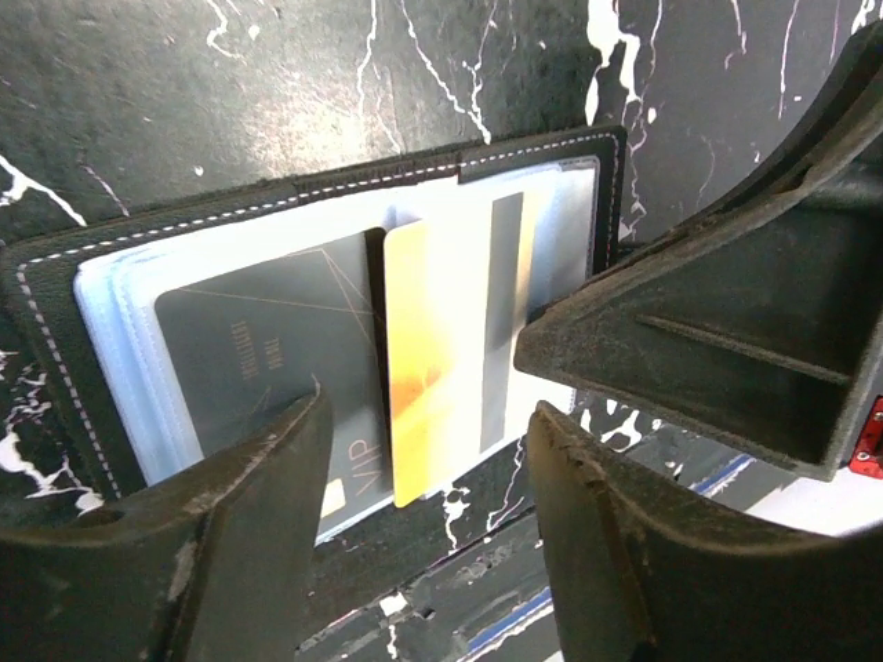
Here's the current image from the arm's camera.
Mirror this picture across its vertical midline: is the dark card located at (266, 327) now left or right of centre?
right
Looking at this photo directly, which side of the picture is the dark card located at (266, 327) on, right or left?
left
